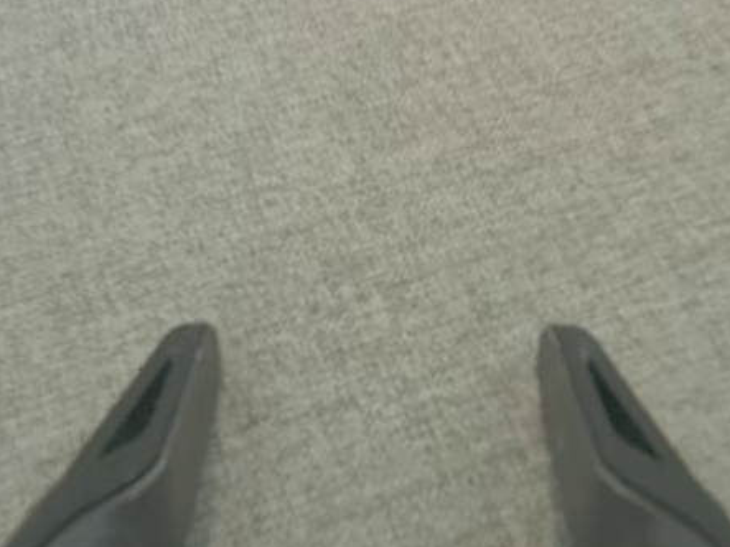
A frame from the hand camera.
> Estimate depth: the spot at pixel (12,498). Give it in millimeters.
94 millimeters
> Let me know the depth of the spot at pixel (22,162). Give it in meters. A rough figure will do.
0.12 meters
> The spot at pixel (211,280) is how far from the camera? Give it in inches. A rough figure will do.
4 inches
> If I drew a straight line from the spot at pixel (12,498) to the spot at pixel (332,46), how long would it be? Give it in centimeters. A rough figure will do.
8 centimeters
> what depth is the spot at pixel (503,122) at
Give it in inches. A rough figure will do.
5 inches
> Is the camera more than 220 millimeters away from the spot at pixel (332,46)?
no
